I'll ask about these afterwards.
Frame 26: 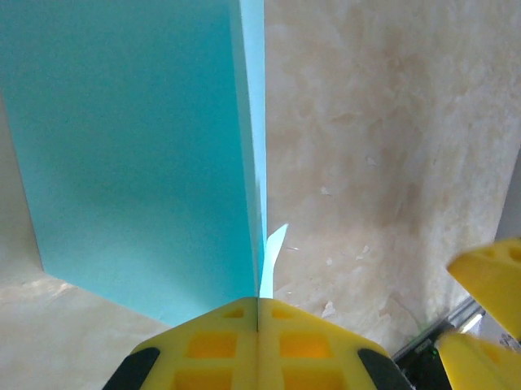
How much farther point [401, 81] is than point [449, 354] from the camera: 10.2cm.
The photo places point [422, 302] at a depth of 37.6cm.
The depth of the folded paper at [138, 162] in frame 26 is 11.5cm.
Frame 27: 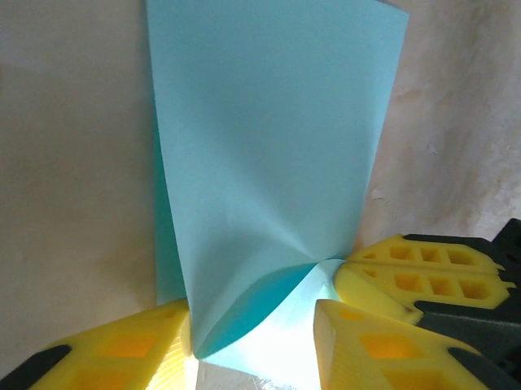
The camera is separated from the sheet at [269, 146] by 10.1cm.
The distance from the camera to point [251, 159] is 9.8cm.
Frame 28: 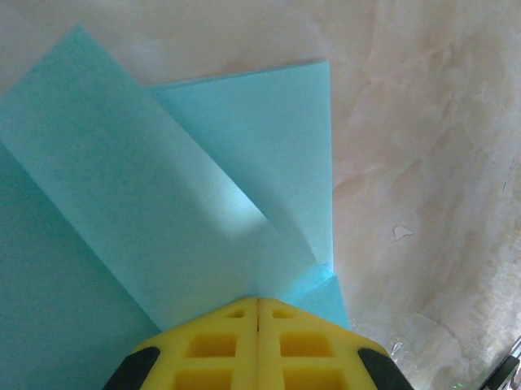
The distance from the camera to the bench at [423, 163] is 13.0cm.
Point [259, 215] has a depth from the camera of 8.3cm.
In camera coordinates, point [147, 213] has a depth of 6.5cm.
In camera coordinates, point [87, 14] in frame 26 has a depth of 9.8cm.
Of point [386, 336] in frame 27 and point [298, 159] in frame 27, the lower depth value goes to point [386, 336] in frame 27.
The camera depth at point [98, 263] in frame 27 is 7.9cm.
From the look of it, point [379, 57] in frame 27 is 12.1cm from the camera.
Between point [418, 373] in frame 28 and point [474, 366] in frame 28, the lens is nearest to point [418, 373] in frame 28.
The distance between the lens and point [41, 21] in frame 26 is 9.3cm.
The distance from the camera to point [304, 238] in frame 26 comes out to 20.3cm.
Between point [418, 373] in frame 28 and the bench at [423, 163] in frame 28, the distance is 14.6cm.
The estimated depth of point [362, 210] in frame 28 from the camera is 11.4cm.
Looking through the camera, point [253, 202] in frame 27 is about 10.4cm away.
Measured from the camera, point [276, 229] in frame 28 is 8.9cm away.
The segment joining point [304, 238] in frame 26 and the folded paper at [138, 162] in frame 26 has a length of 12.0cm.
